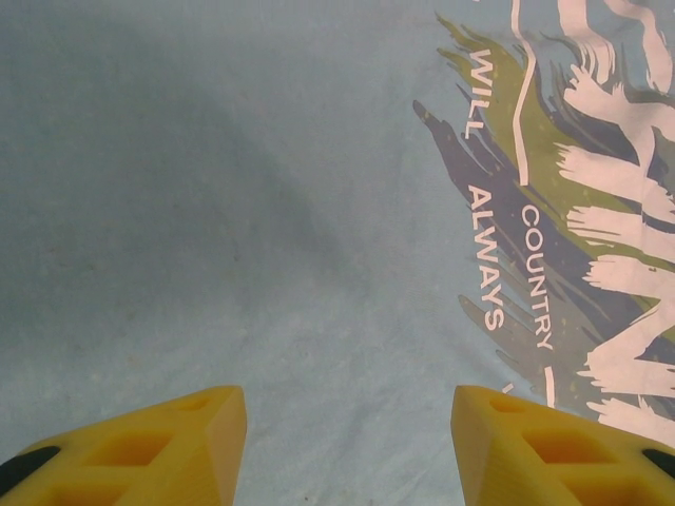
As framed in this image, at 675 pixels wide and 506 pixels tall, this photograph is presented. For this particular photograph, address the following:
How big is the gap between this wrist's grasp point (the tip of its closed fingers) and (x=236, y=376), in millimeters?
65

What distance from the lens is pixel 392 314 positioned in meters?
0.170

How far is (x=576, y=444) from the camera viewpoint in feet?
0.228

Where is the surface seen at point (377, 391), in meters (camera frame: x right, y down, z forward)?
(0.014, 0.055, 0.165)

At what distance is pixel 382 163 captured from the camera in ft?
0.566

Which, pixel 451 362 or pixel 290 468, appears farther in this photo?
pixel 451 362

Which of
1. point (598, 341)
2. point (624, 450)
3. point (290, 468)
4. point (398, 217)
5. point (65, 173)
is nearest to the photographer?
point (624, 450)

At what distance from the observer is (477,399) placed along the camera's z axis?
0.081 metres

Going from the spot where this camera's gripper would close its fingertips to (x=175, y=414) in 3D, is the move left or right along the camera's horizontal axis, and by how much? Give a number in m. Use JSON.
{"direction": "left", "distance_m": 0.032}

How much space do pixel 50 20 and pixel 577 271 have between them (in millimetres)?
245

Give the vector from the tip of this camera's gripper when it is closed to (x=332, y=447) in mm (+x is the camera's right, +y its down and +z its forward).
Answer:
(-5, 39, 64)

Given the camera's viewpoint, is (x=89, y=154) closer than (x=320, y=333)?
Yes

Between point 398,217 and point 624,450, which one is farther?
point 398,217

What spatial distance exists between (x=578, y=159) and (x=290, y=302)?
17.2 cm

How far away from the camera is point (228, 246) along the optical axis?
146 millimetres

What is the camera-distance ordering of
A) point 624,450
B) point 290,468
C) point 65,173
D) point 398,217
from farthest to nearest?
1. point 398,217
2. point 290,468
3. point 65,173
4. point 624,450

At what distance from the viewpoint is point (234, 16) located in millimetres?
150

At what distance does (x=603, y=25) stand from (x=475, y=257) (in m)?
0.169

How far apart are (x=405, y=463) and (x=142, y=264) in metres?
0.128

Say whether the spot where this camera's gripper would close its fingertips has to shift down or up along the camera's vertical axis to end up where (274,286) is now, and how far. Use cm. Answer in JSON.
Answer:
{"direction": "up", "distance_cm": 2.3}

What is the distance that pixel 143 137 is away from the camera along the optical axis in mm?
136

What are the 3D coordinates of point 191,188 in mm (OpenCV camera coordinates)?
(-52, -22, 142)

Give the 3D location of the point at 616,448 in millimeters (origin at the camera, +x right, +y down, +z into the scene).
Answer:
(42, 30, 63)

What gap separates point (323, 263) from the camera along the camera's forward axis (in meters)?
0.160

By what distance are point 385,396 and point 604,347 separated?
0.452 ft

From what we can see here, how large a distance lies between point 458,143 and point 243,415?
0.489 ft

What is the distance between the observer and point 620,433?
0.223 feet
